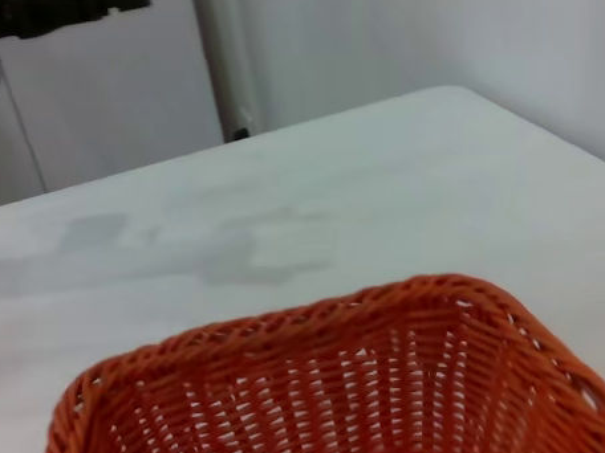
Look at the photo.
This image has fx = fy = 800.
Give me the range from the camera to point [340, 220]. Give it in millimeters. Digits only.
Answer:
598
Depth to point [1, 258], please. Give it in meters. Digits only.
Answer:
0.642
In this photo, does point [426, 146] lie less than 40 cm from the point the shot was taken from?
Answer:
no
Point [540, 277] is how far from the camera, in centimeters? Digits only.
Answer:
49.6
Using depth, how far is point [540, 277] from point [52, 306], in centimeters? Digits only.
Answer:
32.9
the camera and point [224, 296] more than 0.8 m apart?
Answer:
no
